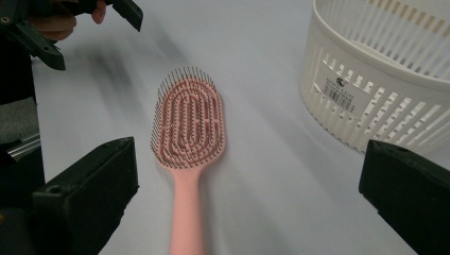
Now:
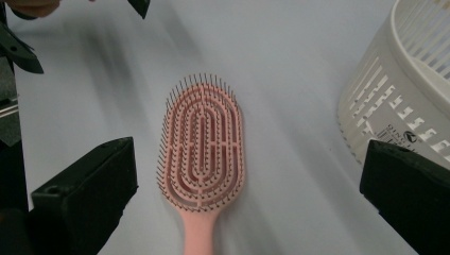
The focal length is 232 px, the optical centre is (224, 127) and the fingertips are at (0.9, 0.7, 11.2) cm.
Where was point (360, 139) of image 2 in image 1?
[315, 103]
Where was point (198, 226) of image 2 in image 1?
[186, 179]
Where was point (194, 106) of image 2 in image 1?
[181, 95]
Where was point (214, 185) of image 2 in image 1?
[199, 149]
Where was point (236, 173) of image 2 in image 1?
[217, 141]
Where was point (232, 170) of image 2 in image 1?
[214, 138]
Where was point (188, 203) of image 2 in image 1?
[177, 163]
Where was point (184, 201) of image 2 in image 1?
[174, 162]
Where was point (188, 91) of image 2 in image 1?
[176, 85]
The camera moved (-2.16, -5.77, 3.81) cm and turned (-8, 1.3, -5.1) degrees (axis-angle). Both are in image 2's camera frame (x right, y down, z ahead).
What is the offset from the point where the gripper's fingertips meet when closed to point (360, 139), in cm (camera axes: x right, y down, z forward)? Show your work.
Same point in image 1: (315, 103)
Lens distortion: small
Corrected for the turn = (315, 103) rotated by (8, -1.3, 5.1) degrees = (314, 78)
Disparity in y = 78 - 139 = -61 px
Pixels from centre = 78 - 127 = -49 px
Depth = (focal length * move down - pixels from centre * move ahead) / disparity = (232 * (-5.77) - (-49) * 3.81) / (-61) = (-1338.64 - (-186.69)) / (-61) = -1151.95 / (-61) = 18.9 cm
Right of the camera = (x - centre x) * depth / focal length = (360 - 224) * 18.9 / 232 = 11.1 cm
Down from the camera = (y - centre y) * depth / focal length = (139 - 127) * 18.9 / 232 = 1.0 cm
Offset = (right, down, depth) - fingertips = (11.1, 1.0, 18.9) - (0.9, 0.7, 11.2) = (10.2, 0.3, 7.7) cm
If I closed now, would that point be between the fingertips? no
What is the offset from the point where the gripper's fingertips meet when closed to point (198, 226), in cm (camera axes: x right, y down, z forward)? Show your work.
Same point in image 1: (186, 179)
Lens distortion: small
Corrected for the turn = (186, 179) rotated by (8, -1.3, 5.1) degrees = (178, 142)
Disparity in y = 142 - 226 = -84 px
Pixels from centre = 142 - 127 = 15 px
Depth = (focal length * move down - pixels from centre * move ahead) / disparity = (232 * (-5.77) - 15 * 3.81) / (-84) = (-1338.64 - 57.15) / (-84) = -1395.79 / (-84) = 16.6 cm
Right of the camera = (x - centre x) * depth / focal length = (198 - 224) * 16.6 / 232 = -1.9 cm
Down from the camera = (y - centre y) * depth / focal length = (226 - 127) * 16.6 / 232 = 7.1 cm
Offset = (right, down, depth) - fingertips = (-1.9, 7.1, 16.6) - (0.9, 0.7, 11.2) = (-2.8, 6.4, 5.4) cm
If I closed now, would that point be between the fingertips? no
